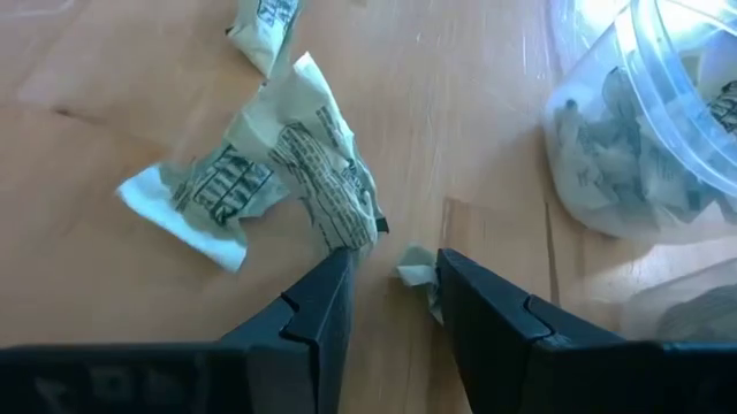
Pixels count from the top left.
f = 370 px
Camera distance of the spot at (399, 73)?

5.9 in

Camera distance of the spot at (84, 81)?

4.3 in

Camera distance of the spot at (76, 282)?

3.5 in

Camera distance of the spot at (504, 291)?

3.1 in

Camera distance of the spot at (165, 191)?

3.6 in

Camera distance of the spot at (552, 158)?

5.9 in

